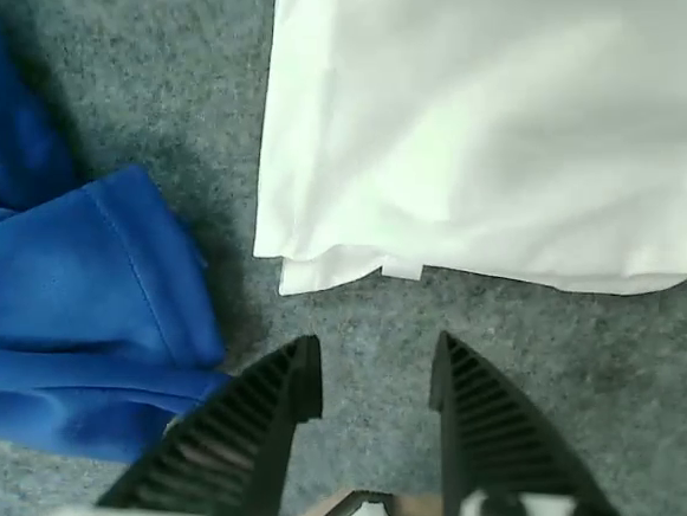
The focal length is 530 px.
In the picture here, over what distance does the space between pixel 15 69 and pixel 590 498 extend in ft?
0.617

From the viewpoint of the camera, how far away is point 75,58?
0.173 metres

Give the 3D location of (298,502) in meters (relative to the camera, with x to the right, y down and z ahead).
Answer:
(-0.021, 0.112, 0.245)

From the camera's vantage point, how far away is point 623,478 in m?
0.249

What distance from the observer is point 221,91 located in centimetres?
17.7

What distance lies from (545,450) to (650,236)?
4.79 inches

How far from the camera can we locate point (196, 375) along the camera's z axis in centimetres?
18.3

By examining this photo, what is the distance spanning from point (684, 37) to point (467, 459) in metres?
0.153

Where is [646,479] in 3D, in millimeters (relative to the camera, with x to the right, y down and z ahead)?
(144, 105, 250)

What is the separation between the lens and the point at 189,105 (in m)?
0.179

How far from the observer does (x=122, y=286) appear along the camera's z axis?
0.164m

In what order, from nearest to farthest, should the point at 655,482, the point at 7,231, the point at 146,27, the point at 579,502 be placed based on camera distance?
the point at 579,502, the point at 7,231, the point at 146,27, the point at 655,482

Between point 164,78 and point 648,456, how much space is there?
25.8cm

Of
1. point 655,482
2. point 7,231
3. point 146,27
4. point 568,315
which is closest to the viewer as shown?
point 7,231

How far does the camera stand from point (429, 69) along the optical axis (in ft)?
0.541

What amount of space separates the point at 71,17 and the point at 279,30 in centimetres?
6.4

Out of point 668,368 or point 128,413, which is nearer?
point 128,413

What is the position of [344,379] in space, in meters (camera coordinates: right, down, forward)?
(0.001, 0.050, 0.221)

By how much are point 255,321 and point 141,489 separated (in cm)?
13.0

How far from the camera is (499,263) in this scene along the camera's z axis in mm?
173

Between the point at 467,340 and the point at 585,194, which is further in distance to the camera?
the point at 467,340

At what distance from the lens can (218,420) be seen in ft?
0.322

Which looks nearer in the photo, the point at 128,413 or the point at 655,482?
the point at 128,413
